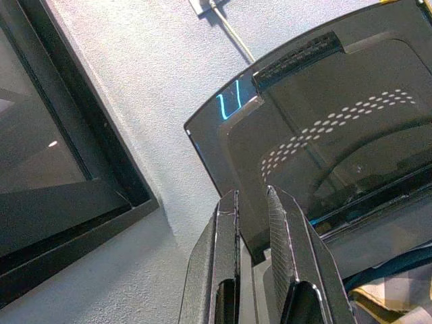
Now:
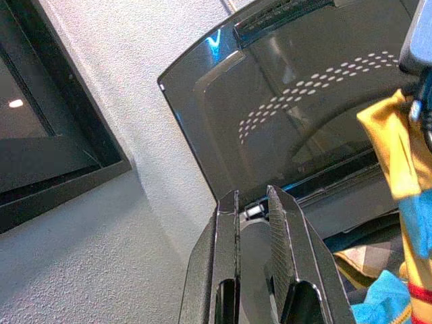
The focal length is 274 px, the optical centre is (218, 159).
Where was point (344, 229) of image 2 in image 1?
[374, 264]
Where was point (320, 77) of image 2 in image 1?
[336, 116]
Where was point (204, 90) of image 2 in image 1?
[227, 133]
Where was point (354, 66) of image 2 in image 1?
[369, 104]
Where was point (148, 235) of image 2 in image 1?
[176, 273]
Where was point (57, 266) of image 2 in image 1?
[97, 306]
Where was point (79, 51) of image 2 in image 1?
[113, 101]
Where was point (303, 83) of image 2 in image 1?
[320, 122]
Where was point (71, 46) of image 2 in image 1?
[105, 97]
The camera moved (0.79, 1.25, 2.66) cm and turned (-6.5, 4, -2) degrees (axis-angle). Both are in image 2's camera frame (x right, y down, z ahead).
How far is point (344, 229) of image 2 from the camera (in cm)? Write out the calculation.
Match in image 1: (374, 264)
Lens distortion: small
With the camera's turn undone = (374, 264) rotated by (6.5, -4, 2) degrees = (342, 231)
Disparity in x = 342 - 344 = -2 px, too small to triangulate
Estimated depth ≈ 43.4 cm
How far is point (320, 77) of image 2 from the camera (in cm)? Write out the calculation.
Match in image 1: (336, 116)
Lens distortion: small
With the camera's turn undone = (336, 116) rotated by (6.5, -4, 2) degrees = (318, 89)
Disparity in y = 89 - 77 = 12 px
Pixels from centre = 89 - 159 = -70 px
Depth = (focal length · move down - pixels from centre · move ahead) / disparity = (274 · 1.25 - (-70) · 2.66) / 12 = (342.5 - (-186.2)) / 12 = 528.7 / 12 = 44.1 cm
